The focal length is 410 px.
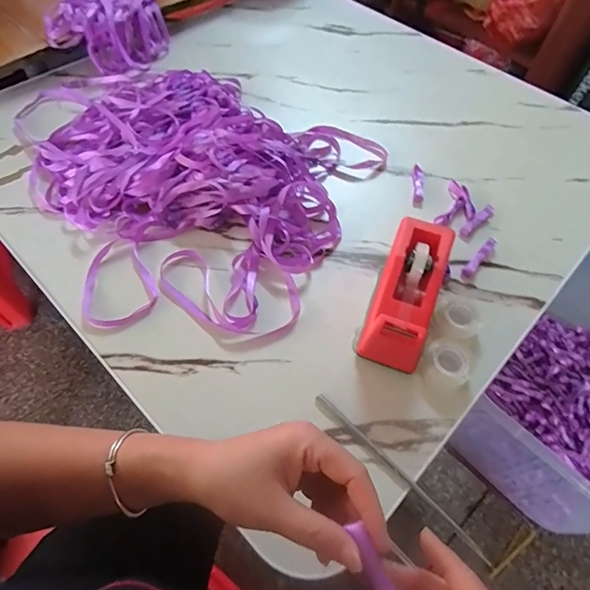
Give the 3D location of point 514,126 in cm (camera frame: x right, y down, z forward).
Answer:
(35.3, -27.1, 65.2)

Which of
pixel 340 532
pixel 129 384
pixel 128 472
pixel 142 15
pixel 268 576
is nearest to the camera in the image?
pixel 340 532

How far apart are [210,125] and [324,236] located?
23.3 cm

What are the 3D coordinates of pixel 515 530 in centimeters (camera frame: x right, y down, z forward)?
(53.2, 56.8, 98.0)

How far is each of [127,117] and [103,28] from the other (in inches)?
8.56

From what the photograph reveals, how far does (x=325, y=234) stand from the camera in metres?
0.50

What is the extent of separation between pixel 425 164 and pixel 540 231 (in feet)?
0.59

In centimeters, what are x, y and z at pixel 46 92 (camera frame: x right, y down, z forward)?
(-39.0, -31.7, 63.8)

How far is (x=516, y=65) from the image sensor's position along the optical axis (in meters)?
1.42

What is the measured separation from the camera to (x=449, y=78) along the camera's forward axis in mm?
725

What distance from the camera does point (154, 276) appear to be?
1.522 feet

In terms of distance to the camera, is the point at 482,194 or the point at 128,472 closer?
the point at 128,472

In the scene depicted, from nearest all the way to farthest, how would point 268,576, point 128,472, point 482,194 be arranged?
point 128,472, point 482,194, point 268,576

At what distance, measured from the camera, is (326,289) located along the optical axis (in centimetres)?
47.1

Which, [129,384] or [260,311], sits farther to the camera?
[260,311]

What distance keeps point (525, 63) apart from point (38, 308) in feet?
5.99

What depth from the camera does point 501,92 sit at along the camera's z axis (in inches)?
27.87

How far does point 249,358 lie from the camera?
418mm

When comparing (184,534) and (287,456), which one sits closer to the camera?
(287,456)

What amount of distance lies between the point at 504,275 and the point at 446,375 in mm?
169

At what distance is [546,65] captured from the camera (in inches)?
56.36

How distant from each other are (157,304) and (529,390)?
0.69m

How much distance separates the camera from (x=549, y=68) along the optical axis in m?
1.49
